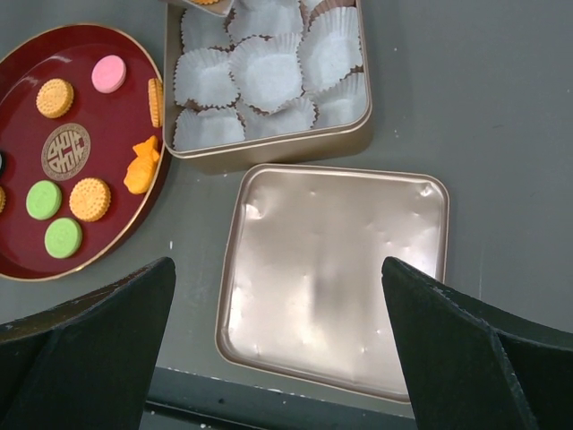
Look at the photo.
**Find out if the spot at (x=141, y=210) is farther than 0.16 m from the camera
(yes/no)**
yes

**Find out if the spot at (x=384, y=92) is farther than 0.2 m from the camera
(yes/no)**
yes

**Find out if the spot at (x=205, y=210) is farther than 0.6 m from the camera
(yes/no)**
no

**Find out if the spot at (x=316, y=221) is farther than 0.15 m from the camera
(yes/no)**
yes

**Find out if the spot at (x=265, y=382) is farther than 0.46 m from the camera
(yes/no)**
no

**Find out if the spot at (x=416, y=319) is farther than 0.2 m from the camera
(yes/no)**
no

